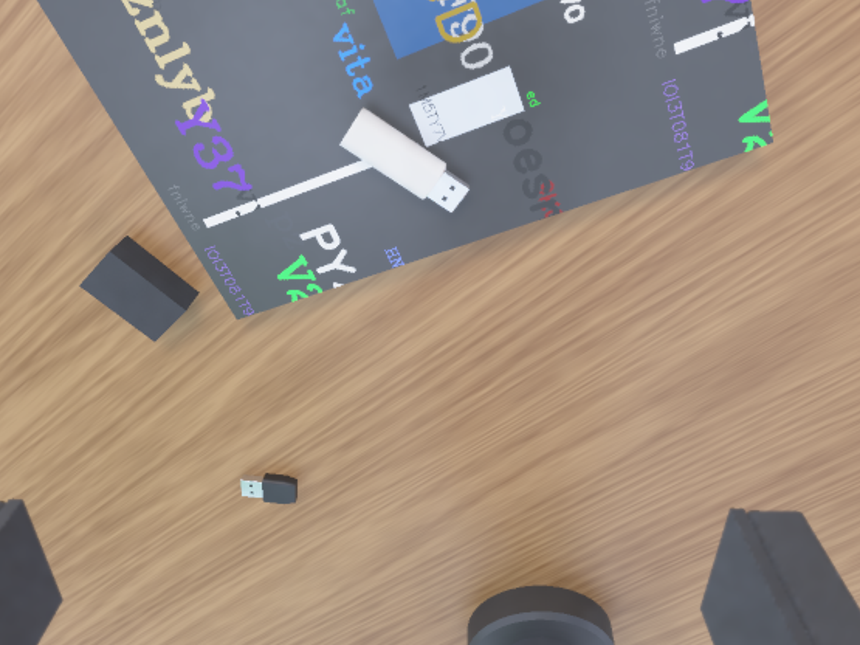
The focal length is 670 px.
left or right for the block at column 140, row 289 Left.
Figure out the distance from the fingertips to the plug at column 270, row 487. 0.269 meters.
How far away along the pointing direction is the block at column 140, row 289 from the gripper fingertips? 0.179 meters.
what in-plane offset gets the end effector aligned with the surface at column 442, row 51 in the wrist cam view Right 0.009 meters; up 0.050 meters.
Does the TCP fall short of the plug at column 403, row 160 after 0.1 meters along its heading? Yes.
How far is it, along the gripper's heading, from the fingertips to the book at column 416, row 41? 0.173 meters.
